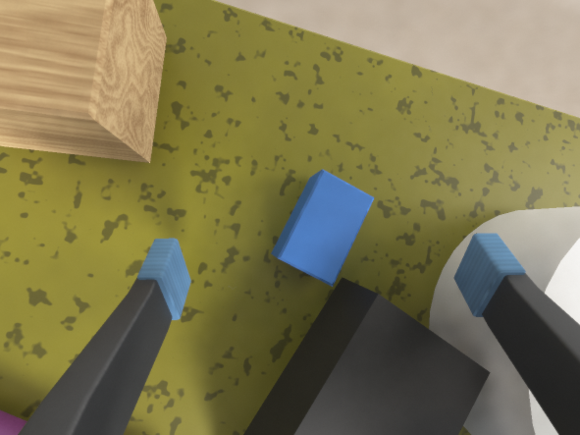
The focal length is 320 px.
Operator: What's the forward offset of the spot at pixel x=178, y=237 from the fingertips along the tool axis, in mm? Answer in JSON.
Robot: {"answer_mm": 17}
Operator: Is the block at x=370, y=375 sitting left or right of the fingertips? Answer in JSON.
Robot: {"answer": "right"}
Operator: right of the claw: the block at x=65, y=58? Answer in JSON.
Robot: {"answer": false}
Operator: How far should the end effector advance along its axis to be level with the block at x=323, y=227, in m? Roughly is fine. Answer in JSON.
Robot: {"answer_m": 0.01}
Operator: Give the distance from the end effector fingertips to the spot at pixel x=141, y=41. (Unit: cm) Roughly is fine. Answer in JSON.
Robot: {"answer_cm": 9}
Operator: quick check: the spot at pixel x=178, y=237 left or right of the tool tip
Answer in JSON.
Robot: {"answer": "left"}
